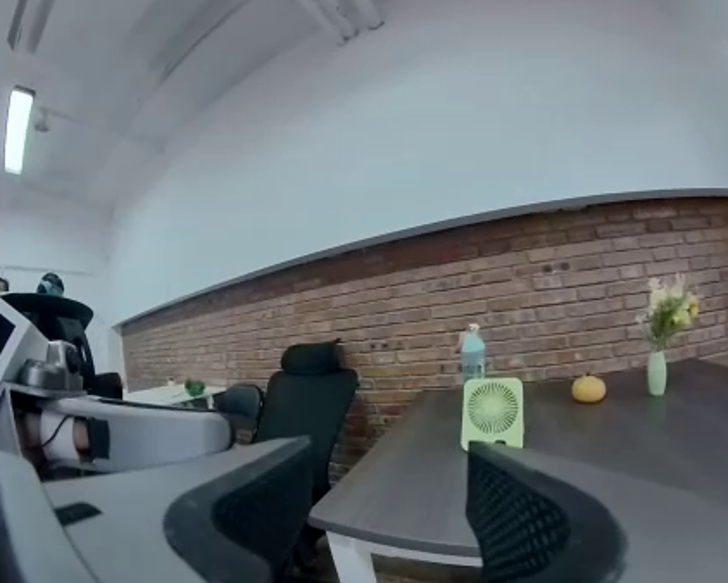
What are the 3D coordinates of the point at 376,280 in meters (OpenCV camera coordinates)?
(0.059, -0.052, 1.196)

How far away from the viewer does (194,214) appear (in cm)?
174.3

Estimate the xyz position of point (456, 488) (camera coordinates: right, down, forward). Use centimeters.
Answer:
(15.2, 33.4, 35.1)

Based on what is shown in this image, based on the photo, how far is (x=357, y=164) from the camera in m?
1.14

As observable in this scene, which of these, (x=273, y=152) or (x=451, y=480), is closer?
(x=451, y=480)

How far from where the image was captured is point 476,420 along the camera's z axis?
19.24 inches

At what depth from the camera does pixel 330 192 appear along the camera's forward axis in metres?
1.20

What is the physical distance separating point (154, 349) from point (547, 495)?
3.07m

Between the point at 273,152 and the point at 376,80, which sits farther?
the point at 273,152

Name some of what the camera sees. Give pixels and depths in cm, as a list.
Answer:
- fan [494, 414]: 47.2 cm

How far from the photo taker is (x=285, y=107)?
1.42m

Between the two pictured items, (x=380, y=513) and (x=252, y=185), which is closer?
(x=380, y=513)

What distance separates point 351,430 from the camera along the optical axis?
3.882 feet

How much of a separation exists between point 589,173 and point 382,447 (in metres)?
1.14

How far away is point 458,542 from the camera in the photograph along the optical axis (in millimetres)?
234

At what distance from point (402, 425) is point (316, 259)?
93.5 centimetres

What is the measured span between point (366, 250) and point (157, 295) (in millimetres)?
1912

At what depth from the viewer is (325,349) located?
1.12 m
